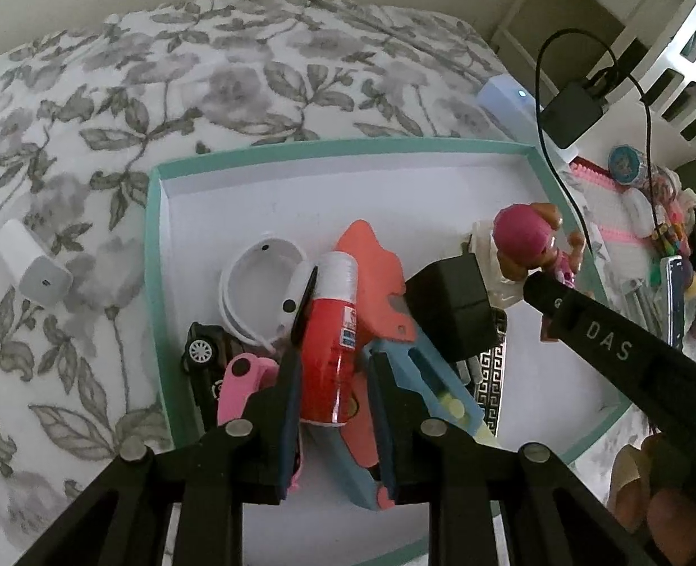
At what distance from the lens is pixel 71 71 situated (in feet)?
0.67

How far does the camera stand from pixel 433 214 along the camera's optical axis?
0.23 metres

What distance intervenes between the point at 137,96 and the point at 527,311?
1.106ft

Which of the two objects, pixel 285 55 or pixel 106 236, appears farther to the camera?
pixel 285 55

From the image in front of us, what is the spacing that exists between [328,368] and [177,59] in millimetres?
287

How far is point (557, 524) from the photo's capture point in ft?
0.15

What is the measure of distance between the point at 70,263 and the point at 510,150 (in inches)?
13.02

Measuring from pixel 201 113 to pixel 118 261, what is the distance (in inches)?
4.88

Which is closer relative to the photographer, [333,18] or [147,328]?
[147,328]

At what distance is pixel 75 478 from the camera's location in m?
0.12

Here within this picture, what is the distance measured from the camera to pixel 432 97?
281mm

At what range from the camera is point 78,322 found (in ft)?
0.50

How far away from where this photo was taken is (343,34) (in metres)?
0.29

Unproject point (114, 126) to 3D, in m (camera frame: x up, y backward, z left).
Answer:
(0.117, -0.194, 0.172)

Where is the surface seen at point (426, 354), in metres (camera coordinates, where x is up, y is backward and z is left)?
(-0.036, -0.167, -0.039)

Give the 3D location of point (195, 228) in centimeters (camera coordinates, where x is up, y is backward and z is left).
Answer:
(3.1, -18.4, 8.8)

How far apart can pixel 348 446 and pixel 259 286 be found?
0.10 m

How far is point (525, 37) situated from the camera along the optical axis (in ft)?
1.29

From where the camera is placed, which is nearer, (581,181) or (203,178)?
(203,178)

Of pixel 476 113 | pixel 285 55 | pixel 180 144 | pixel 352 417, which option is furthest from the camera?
pixel 476 113

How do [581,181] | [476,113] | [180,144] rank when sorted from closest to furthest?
1. [180,144]
2. [476,113]
3. [581,181]

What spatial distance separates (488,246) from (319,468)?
0.15 m

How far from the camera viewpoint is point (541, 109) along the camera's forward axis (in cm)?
26.1
